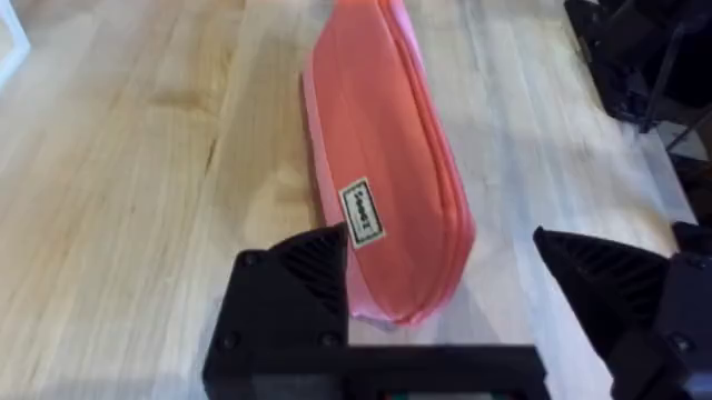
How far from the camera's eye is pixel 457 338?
0.26 metres

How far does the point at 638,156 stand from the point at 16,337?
0.50m

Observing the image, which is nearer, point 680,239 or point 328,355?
point 328,355

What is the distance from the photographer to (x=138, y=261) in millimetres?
223

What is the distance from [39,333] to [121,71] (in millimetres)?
172

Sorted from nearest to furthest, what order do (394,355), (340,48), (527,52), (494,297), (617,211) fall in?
(394,355) → (340,48) → (494,297) → (617,211) → (527,52)

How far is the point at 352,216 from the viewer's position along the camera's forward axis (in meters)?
0.22

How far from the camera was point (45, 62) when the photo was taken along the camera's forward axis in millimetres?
263

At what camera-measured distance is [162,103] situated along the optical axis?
0.27 metres

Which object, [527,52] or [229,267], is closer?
[229,267]

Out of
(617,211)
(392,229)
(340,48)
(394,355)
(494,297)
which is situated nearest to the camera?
(394,355)

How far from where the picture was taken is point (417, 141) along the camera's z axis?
184 millimetres

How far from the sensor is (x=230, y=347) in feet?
0.37

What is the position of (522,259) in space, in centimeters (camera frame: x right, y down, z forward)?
(12.5, 4.1, 29.8)

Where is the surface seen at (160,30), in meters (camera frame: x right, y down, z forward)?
(-0.143, -0.129, 0.301)

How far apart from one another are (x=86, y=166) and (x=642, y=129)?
49.0 centimetres

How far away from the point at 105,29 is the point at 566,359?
0.39 meters

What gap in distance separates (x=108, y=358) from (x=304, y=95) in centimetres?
20.5

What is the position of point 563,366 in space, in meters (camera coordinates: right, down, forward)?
(0.140, 0.108, 0.269)

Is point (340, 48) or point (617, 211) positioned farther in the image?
point (617, 211)

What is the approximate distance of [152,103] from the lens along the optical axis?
10.65 inches

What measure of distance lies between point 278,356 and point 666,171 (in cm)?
44.6

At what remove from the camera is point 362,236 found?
0.715 ft
